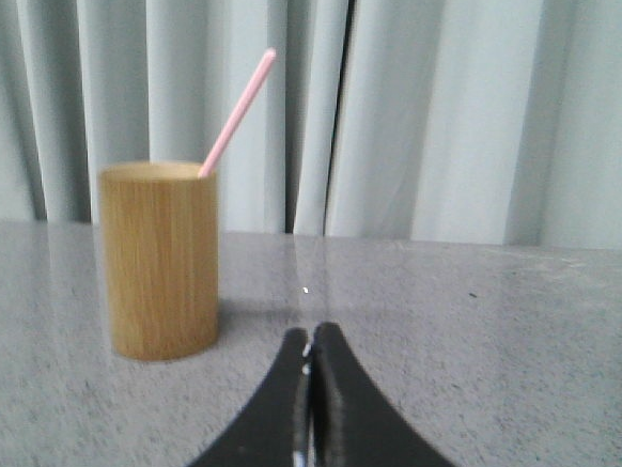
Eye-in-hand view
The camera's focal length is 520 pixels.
camera range to pixel (613, 432) (m): 0.309
pixel (593, 393) observed depth (m): 0.350
pixel (273, 89) depth beyond pixel (238, 416) (m): 0.588
